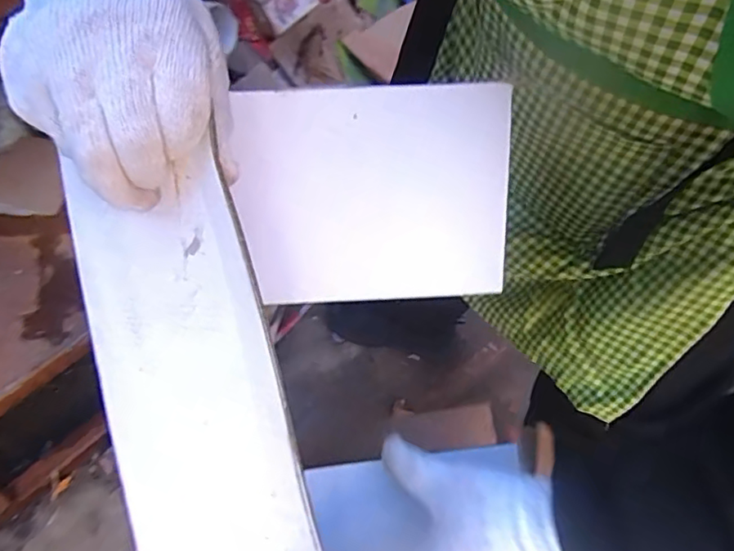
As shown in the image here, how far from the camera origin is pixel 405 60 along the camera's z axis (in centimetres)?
48.3

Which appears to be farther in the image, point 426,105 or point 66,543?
point 66,543

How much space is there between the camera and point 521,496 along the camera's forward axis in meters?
0.331

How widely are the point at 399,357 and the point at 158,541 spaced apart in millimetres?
800

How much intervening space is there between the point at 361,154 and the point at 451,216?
6.9 cm

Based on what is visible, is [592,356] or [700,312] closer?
[700,312]

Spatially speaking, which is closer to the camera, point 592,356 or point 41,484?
point 592,356

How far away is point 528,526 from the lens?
320mm

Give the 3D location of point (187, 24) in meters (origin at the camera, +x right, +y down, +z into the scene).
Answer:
(-0.074, -0.104, 0.241)

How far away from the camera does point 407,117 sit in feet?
1.166

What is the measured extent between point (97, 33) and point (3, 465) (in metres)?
0.973

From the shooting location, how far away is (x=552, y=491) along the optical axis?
1.051 feet

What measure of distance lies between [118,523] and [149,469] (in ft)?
2.394

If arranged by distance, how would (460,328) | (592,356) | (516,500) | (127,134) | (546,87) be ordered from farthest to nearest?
(460,328) → (592,356) → (546,87) → (516,500) → (127,134)

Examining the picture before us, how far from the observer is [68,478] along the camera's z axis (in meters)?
0.994

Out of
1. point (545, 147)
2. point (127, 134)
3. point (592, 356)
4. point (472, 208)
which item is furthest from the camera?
point (592, 356)

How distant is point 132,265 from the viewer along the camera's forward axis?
1.074 ft

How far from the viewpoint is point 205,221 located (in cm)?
28.4

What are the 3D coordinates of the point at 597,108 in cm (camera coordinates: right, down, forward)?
(16.2, -11.8, 40.9)

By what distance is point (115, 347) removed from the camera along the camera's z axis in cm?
34.9

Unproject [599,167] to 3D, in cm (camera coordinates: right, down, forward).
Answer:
(18.0, -8.3, 44.9)

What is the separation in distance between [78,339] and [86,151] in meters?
0.653

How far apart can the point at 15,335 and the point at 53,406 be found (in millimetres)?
262
